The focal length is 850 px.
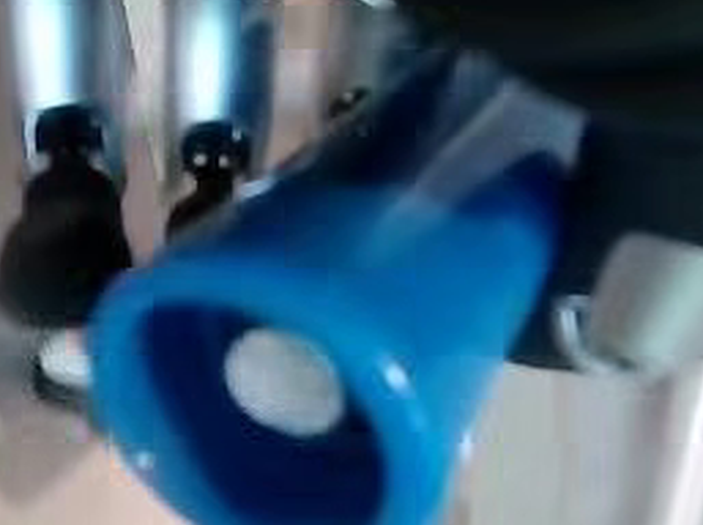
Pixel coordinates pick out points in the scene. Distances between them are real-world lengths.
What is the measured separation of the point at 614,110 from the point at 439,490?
0.039 m

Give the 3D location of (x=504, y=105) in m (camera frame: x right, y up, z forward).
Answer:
(0.015, 0.016, 0.102)

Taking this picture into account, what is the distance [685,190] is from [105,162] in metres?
0.084

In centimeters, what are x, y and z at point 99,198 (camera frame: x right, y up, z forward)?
(-3.9, 1.1, 13.1)

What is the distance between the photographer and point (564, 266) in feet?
0.326

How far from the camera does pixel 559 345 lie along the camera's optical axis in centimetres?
10.3

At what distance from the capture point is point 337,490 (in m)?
0.100

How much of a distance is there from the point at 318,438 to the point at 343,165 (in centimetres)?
3.4

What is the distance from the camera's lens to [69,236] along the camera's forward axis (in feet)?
0.411

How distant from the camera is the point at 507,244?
0.296 ft

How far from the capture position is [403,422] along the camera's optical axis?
87mm

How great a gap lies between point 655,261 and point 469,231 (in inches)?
0.72

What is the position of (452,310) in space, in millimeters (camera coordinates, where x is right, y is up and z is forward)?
(10, -5, 90)

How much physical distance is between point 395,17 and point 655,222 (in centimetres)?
3.3

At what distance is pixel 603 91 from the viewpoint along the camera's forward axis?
7.7 centimetres

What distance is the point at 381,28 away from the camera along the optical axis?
105mm

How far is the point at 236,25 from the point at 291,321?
0.182 ft

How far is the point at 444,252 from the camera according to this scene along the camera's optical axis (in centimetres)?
8.3
